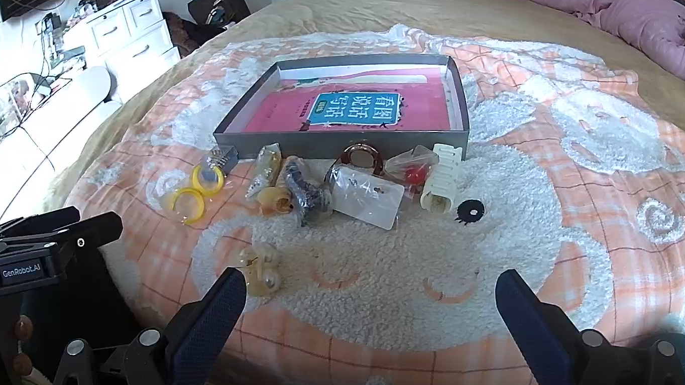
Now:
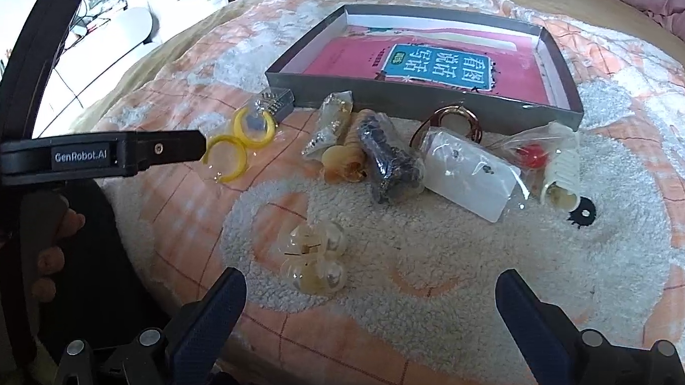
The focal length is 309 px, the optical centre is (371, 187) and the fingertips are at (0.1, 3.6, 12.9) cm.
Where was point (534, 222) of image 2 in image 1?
[421, 225]
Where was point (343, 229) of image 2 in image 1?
[276, 248]
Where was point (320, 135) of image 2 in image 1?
[257, 180]
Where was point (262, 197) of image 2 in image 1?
[219, 232]
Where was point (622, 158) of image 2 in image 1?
[514, 160]
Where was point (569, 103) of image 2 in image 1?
[462, 124]
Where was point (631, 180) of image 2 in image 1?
[521, 178]
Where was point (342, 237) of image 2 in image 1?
[275, 253]
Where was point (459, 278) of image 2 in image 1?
[361, 273]
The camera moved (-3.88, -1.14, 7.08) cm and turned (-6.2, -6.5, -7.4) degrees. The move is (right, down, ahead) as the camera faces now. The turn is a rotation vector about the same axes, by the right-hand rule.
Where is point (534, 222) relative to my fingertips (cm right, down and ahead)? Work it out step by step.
Match in image 1: (421, 225)
Lens distortion: too large to triangulate
Estimated depth ≈ 18.6 cm
Right of the camera ≈ 11.0 cm
Down from the camera ≈ 2.4 cm
From the fingertips = (right, down, depth) − fingertips = (11.0, 2.4, 18.6) − (0.1, 3.6, 12.9) = (10.9, -1.2, 5.7) cm
If I closed now, would that point be between the fingertips? no
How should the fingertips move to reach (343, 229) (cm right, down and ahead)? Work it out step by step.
Match in image 1: (276, 248)
Lens distortion: too large to triangulate
Estimated depth ≈ 18.6 cm
Right of the camera = (x − centre x) × depth ÷ focal length = (343 − 371) × 18.6 ÷ 309 = -1.7 cm
Down from the camera = (y − centre y) × depth ÷ focal length = (229 − 187) × 18.6 ÷ 309 = 2.5 cm
From the fingertips = (right, down, depth) − fingertips = (-1.7, 2.5, 18.6) − (0.1, 3.6, 12.9) = (-1.8, -1.1, 5.7) cm
If I closed now, would that point be between the fingertips? no
